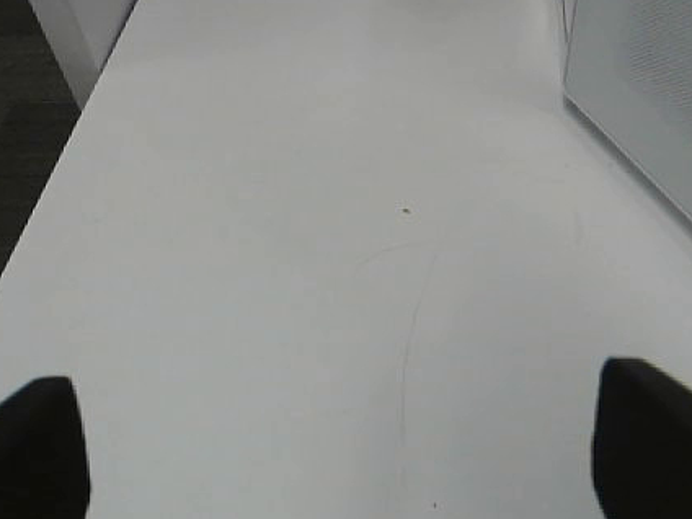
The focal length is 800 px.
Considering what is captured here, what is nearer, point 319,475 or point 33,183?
point 319,475

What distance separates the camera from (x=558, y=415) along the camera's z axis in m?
0.40

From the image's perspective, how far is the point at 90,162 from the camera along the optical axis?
567 mm

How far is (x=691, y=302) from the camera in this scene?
43.7 centimetres

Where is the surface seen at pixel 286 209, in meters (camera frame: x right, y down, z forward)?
(-0.038, -0.032, 0.516)

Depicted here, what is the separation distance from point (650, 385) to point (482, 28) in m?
0.55

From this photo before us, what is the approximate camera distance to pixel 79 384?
447 millimetres

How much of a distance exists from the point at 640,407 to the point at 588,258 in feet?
1.22

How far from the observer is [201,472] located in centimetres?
40.5

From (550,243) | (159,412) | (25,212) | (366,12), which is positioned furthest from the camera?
(25,212)

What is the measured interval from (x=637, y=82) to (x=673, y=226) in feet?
0.28

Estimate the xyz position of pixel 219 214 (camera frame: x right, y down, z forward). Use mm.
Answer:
(-82, -29, 520)

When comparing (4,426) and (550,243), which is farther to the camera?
(550,243)

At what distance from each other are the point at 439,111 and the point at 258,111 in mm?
131

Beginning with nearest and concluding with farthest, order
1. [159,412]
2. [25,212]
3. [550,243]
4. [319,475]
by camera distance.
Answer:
[319,475] → [159,412] → [550,243] → [25,212]

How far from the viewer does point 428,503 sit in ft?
1.25

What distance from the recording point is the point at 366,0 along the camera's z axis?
2.152ft

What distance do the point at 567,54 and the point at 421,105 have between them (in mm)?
105

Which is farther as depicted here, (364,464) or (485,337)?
(485,337)

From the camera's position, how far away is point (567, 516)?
371 mm

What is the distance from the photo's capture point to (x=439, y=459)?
39.5cm

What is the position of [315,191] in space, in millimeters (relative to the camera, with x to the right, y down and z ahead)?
(-20, -44, 523)

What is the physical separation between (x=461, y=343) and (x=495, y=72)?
23.4 cm
